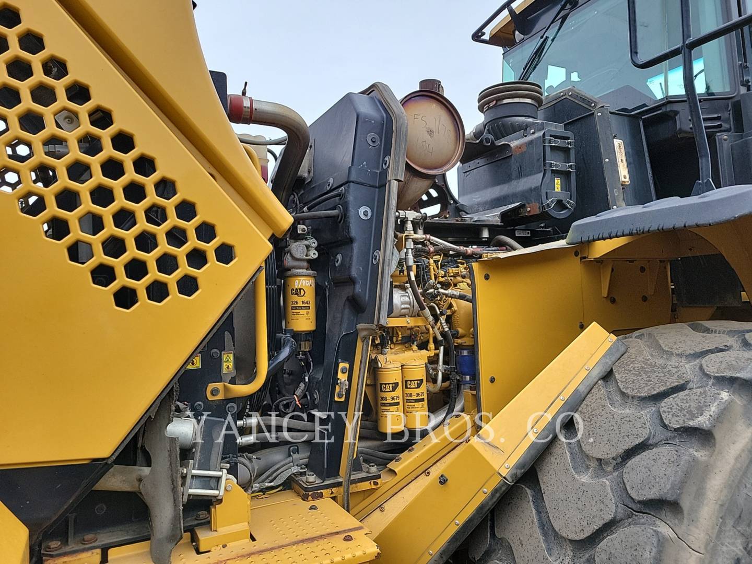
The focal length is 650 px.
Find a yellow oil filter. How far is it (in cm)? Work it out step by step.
Position in the image: (389, 398)
Opposite edges: (388, 362), (391, 432)
Span in the image = √((391 - 388)² + (432 - 362)²) = 70 px
Actual span ≈ 26.0 cm
Distance = focal length × actual span / span in the image = 650 × 26.0 / 70 = 241.4 cm
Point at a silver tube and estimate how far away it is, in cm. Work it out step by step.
Position in the image: (291, 147)
Opposite edges: (278, 104), (285, 204)
Span in the image = √((285 - 278)² + (204 - 104)²) = 100 px
Actual span ≈ 33.2 cm
Distance = focal length × actual span / span in the image = 650 × 33.2 / 100 = 215.8 cm
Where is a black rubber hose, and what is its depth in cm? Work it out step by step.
Position in the image: (421, 302)
Opposite edges: (408, 270), (442, 346)
Span in the image = √((442 - 408)² + (346 - 270)²) = 83 px
Actual span ≈ 30.8 cm
Distance = focal length × actual span / span in the image = 650 × 30.8 / 83 = 241.2 cm
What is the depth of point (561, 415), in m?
1.737
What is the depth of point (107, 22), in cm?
136.5
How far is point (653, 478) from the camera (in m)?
1.462
